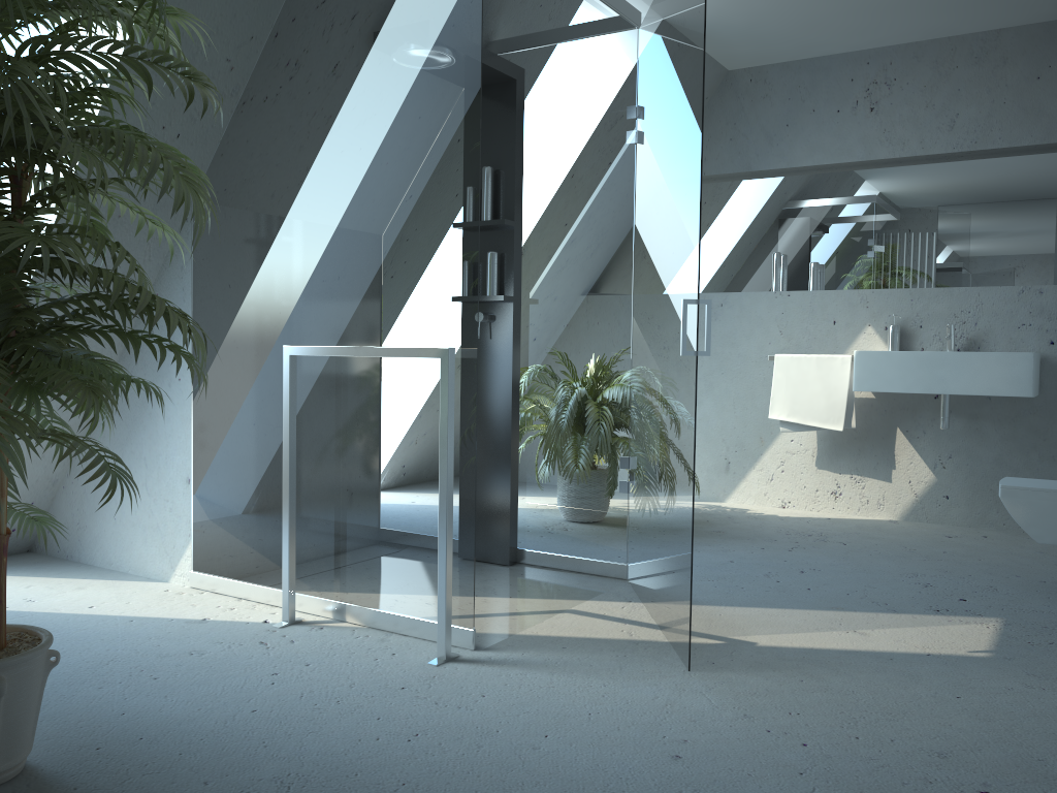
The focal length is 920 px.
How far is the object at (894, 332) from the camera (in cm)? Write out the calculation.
Endpoints: (893, 313), (893, 350)
Physical size ≈ 19.3 cm
Size in the image = 350 - 313 = 37 px
Distance from the camera = focal length · physical size / size in the image = 920 · 19.3 / 37 = 479.9 cm
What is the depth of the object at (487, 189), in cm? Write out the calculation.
Endpoints: (488, 165), (486, 220)
Physical size ≈ 21.8 cm
Size in the image = √((488 - 486)² + (220 - 165)²) = 55 px
Distance from the camera = focal length · physical size / size in the image = 920 · 21.8 / 55 = 364.7 cm
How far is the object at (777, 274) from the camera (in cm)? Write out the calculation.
Endpoints: (778, 252), (777, 292)
Physical size ≈ 22.9 cm
Size in the image = √((778 - 777)² + (292 - 252)²) = 40 px
Distance from the camera = focal length · physical size / size in the image = 920 · 22.9 / 40 = 526.7 cm
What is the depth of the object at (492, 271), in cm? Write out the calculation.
Endpoints: (492, 251), (492, 296)
Physical size ≈ 17.8 cm
Size in the image = 296 - 251 = 45 px
Distance from the camera = focal length · physical size / size in the image = 920 · 17.8 / 45 = 363.9 cm
